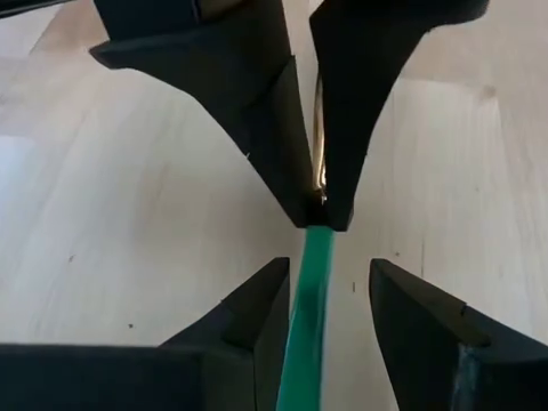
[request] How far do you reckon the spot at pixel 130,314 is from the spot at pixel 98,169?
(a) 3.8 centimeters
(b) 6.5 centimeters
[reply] b
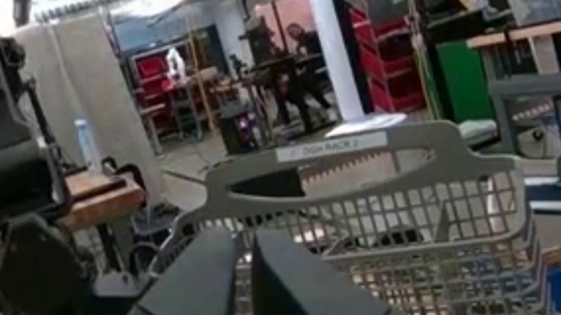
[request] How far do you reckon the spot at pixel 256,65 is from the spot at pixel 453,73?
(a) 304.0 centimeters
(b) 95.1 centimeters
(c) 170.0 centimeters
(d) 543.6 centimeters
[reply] c
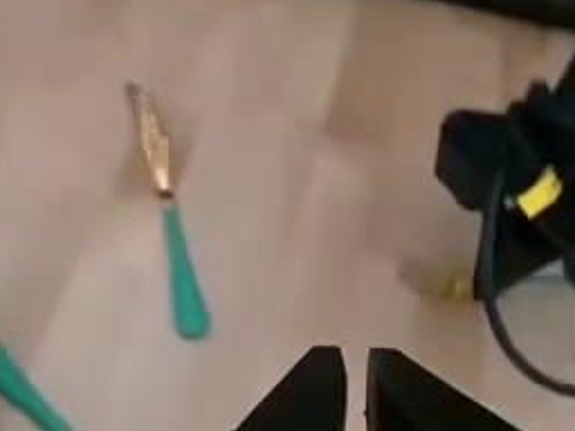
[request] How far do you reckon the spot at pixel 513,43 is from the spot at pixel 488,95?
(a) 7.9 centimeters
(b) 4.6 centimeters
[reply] a
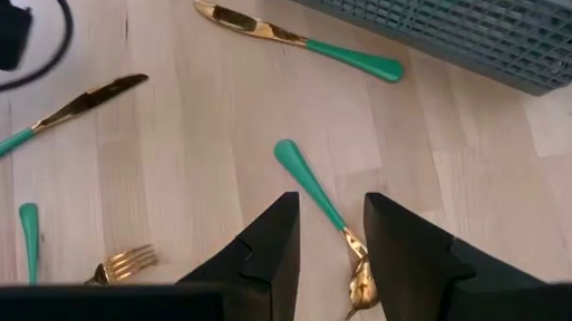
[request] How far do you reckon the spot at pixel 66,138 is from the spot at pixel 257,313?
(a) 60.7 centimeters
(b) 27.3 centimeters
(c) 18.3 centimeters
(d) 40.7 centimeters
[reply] d
